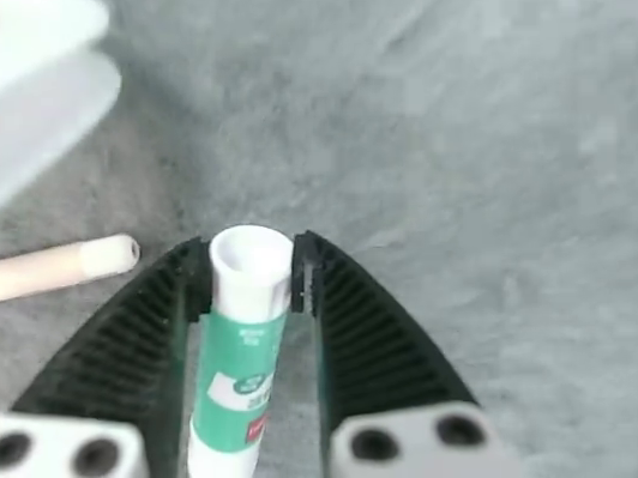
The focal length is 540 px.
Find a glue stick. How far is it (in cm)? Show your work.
Pixel: (245, 364)
Endpoints: (199, 348), (277, 359)
Size in the image = sqrt((277 - 199)^2 + (359 - 348)^2) = 79 px
True size ≈ 2.0 cm
Depth = focal length * true size / size in the image = 540 * 2.0 / 79 = 13.7 cm
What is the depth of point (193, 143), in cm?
15.6
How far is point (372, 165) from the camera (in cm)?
15.5
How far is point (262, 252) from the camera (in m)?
0.134
